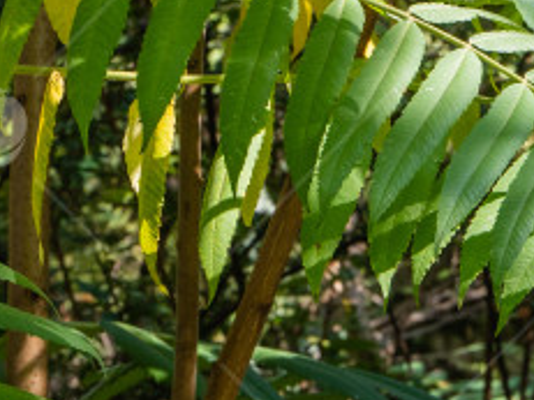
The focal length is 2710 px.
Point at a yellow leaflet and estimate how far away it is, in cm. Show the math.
Location: (45, 149)
Endpoints: (40, 253), (54, 70)
Apparent size = sqrt((54 - 40)**2 + (253 - 70)**2) = 184 px
Actual size ~ 8.1 cm
Depth = focal length * actual size / apparent size = 2710 * 8.1 / 184 = 119.3 cm
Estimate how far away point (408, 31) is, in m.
1.042
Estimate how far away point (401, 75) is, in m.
1.031
